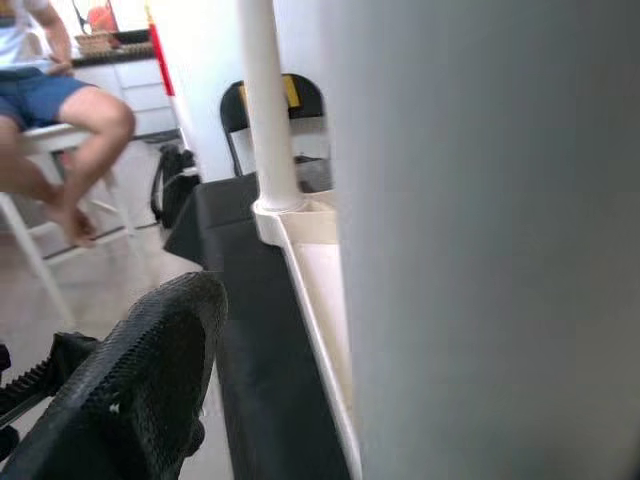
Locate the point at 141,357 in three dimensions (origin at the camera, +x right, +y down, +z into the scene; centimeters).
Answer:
(-2.9, 2.0, 6.6)

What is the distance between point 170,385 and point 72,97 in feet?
4.376

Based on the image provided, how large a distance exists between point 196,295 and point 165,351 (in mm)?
16

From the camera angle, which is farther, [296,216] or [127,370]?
[296,216]

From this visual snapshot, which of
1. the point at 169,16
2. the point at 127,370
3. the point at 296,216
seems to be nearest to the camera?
the point at 127,370

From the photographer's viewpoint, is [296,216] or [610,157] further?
[296,216]

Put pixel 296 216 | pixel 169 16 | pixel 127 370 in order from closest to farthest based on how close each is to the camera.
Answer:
pixel 127 370, pixel 296 216, pixel 169 16

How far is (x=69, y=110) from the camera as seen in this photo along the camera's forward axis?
113.9cm

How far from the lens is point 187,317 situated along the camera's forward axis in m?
0.077

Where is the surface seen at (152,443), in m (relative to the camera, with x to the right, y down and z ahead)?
(-0.028, 0.034, 0.066)

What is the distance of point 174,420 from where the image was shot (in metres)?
0.071

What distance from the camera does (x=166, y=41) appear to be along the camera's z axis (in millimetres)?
840

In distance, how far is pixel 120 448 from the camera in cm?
6.2

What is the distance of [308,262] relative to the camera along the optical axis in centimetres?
34.1

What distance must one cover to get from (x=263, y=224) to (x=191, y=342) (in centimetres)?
33.8

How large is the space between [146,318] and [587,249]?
0.079m

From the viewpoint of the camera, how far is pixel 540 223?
0.070 m

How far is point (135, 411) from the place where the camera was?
63 millimetres

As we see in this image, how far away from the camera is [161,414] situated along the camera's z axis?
68 mm

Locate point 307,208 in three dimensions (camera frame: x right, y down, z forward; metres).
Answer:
(-0.013, -0.028, 0.420)

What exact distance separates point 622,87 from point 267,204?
0.341 meters
